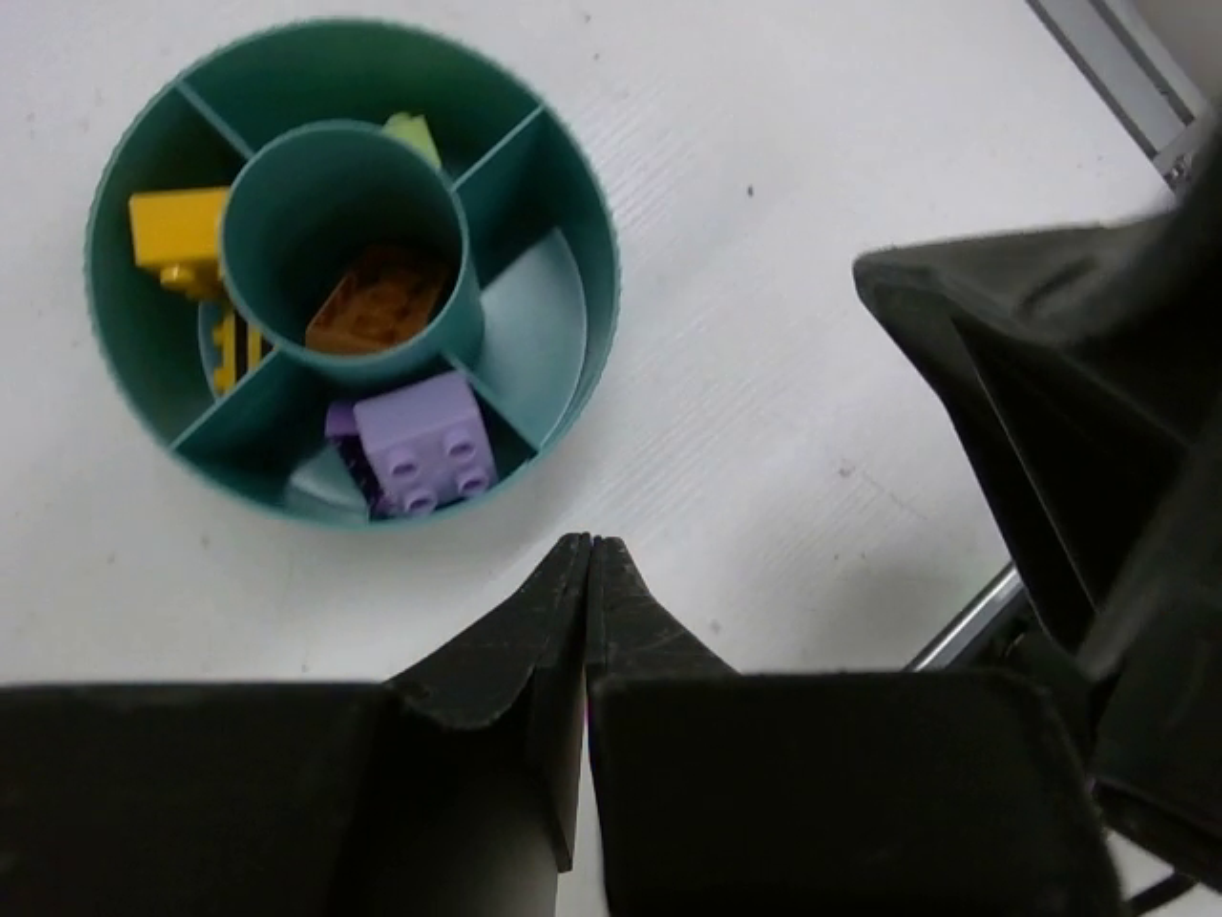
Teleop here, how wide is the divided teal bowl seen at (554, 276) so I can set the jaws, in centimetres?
14.7
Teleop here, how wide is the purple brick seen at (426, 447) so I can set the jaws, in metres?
0.032
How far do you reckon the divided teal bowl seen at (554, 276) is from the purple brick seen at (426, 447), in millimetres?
113
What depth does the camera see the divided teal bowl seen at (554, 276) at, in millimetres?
288
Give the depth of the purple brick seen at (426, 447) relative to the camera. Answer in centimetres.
20.3
